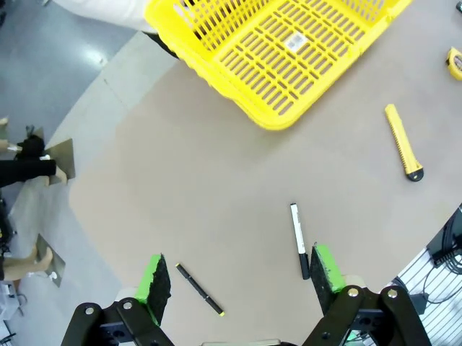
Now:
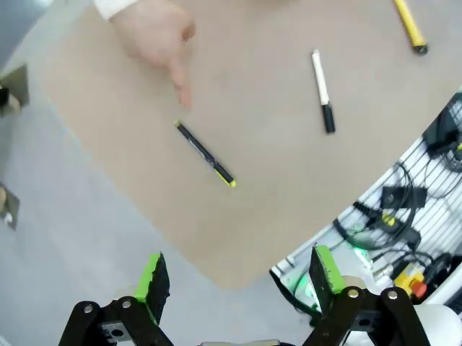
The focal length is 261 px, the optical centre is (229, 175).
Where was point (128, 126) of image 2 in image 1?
[141, 260]
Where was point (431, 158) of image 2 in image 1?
[434, 267]
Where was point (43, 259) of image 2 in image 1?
hidden
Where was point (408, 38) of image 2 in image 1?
[403, 165]
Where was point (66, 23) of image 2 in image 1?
[107, 106]
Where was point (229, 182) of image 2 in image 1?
[219, 313]
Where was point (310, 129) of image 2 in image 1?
[288, 275]
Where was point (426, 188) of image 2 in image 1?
[427, 296]
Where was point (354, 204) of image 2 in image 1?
hidden
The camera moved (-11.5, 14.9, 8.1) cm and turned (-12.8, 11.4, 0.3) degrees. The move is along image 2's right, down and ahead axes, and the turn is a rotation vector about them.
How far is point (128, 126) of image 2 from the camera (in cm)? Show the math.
Same point in image 1: (141, 260)
Lens distortion: too large to triangulate
Depth by eye ≈ 40.4 cm
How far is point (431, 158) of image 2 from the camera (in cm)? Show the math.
Same point in image 1: (434, 267)
Lens distortion: too large to triangulate
Depth by eye ≈ 53.2 cm
